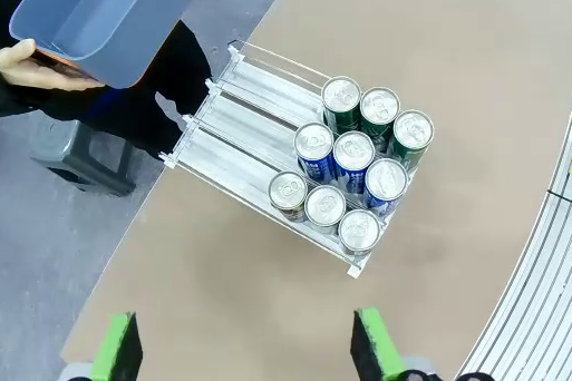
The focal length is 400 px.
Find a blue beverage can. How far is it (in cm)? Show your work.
Position in the image: (313, 137)
Endpoints: (297, 154), (331, 152)
Size in pixels = sqrt((331 - 297)^2 + (154 - 152)^2) = 34 px
Actual size: about 4.3 cm
Distance = focal length * actual size / size in pixels = 400 * 4.3 / 34 = 50.6 cm
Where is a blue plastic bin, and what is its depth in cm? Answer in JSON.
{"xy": [107, 1], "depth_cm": 52.4}
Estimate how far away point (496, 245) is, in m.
0.536
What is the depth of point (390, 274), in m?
0.573
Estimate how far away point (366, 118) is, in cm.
48.7
